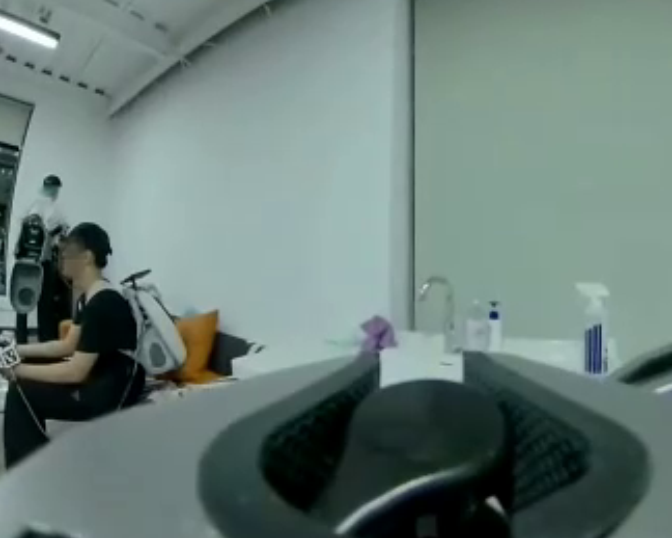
What's the z-distance of pixel (573, 100) from the camera?
Answer:
Approximately 33.8 inches.
how far away is pixel (532, 347) from the camera in this shot
Answer:
Depth: 33.6 inches.
Depth-wise, which is further back, pixel (148, 111) or pixel (585, 42)?
Answer:
My answer is pixel (148, 111).
Along the viewing direction, how far away is pixel (281, 119)?
Answer:
About 62.1 inches.
Does pixel (260, 90) or pixel (604, 104) sit farther from the camera?
Answer:
That would be pixel (260, 90).
